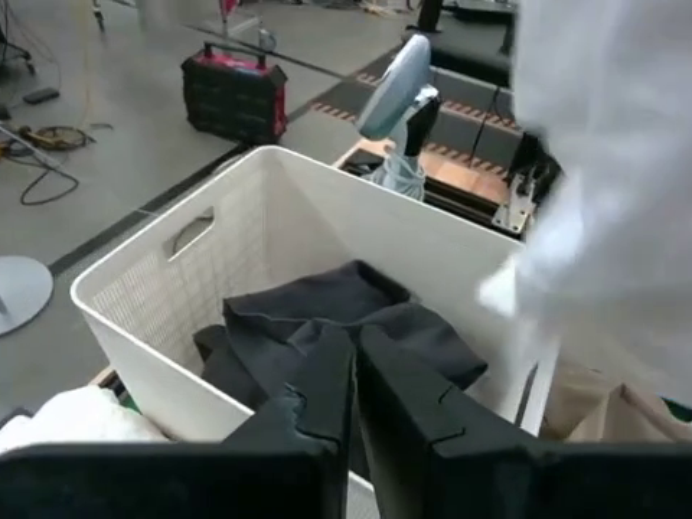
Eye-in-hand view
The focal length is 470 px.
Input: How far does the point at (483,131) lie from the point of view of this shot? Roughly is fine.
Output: 3.0 meters.
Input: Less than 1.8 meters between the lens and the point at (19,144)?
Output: No.
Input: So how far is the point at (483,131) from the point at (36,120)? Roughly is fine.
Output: 2.7 meters.
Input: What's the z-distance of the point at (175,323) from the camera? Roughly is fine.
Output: 0.5 meters.
